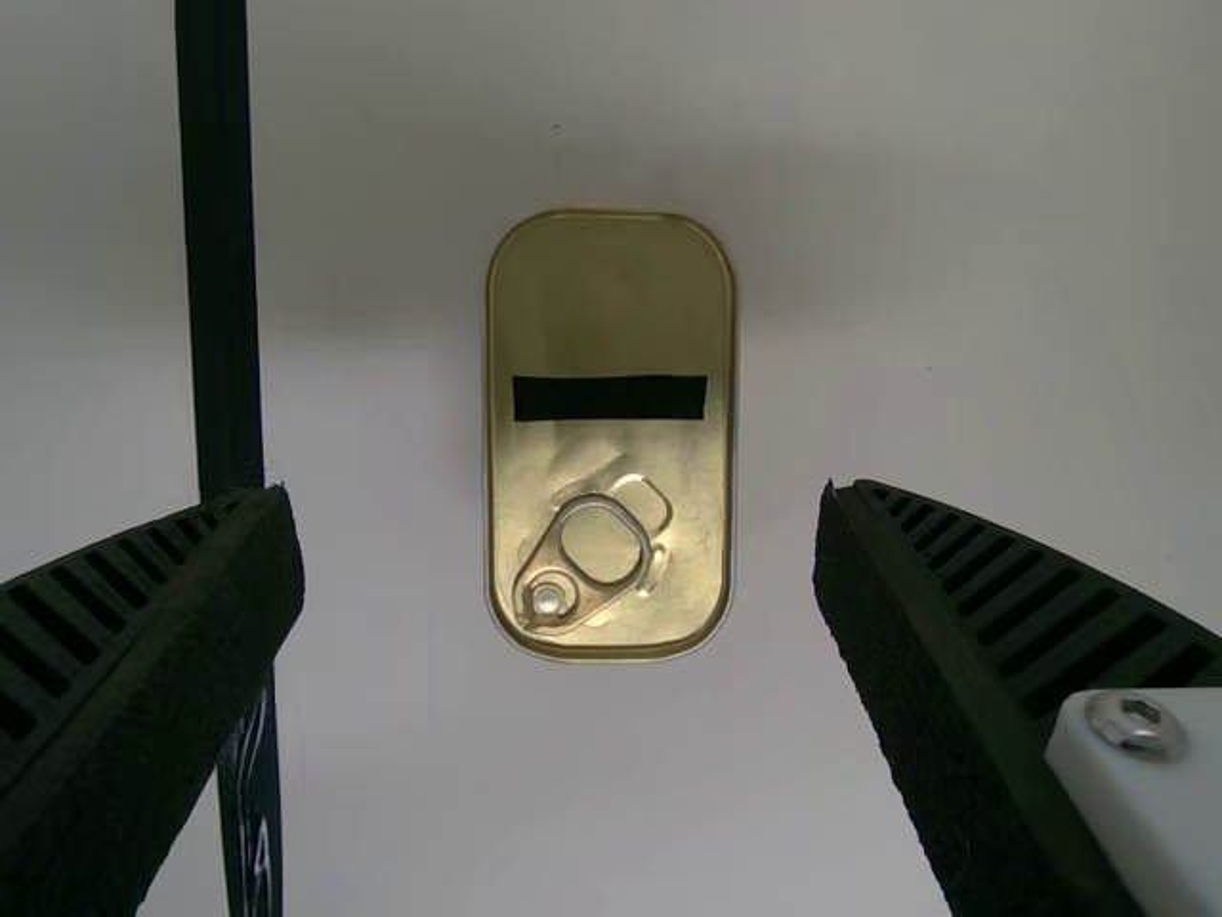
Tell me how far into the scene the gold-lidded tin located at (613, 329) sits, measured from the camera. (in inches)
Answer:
6.6 inches
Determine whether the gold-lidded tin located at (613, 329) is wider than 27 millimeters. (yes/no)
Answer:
yes
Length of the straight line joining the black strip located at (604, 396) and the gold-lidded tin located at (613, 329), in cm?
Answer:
1.5 centimeters
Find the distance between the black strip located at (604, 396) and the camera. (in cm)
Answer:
16.9 centimeters
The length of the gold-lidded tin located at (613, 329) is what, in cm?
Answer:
10.1 centimeters
